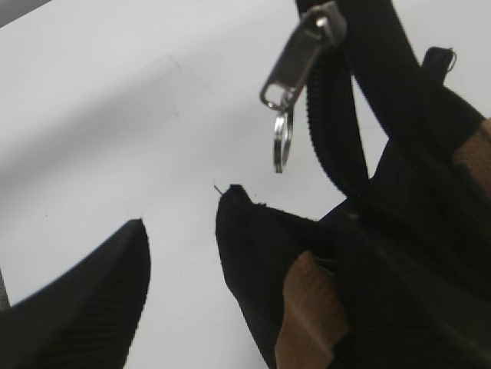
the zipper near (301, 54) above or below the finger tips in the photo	above
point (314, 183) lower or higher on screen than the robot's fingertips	higher
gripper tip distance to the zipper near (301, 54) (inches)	2.5
